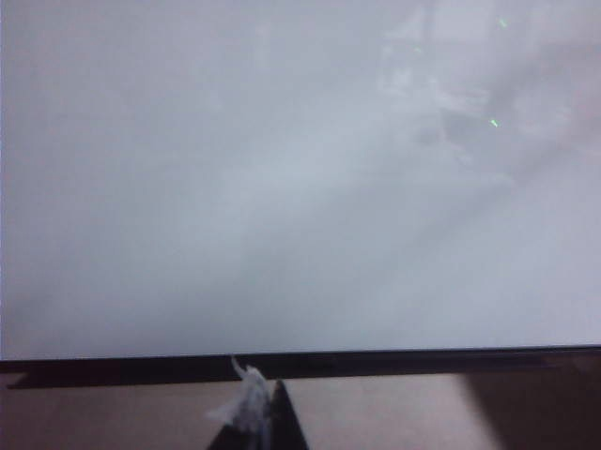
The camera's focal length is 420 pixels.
### the spot at pixel (55, 33) further from lens than the spot at pixel (523, 423)
Reply YES or NO.
NO.

### Tell me which of the spot at pixel (254, 130) and the spot at pixel (381, 344) sits nearer to the lens.
The spot at pixel (254, 130).

### Find the distance between the spot at pixel (216, 35) and the camera.
~13.1 in.

### Need depth of the spot at pixel (77, 346) from the camera.
~16.5 in.

